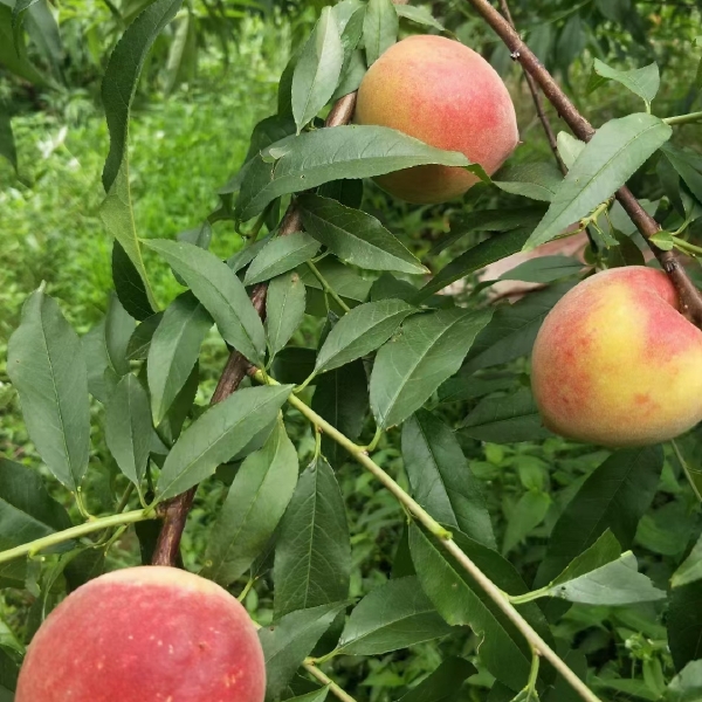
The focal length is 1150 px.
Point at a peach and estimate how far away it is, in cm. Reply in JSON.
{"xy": [439, 112], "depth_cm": 50.2}
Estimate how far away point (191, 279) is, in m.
0.44
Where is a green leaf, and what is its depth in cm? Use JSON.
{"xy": [332, 160], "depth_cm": 47.0}
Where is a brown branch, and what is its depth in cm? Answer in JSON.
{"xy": [236, 370], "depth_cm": 46.5}
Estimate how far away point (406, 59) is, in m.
0.51
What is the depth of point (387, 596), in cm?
44.4
